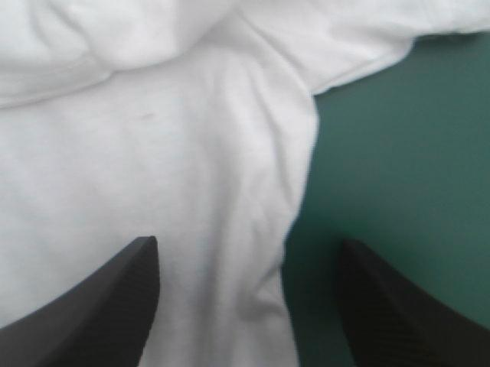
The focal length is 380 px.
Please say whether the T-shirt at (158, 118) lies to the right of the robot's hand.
No
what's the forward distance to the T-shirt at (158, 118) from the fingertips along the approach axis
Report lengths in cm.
1.5 centimetres
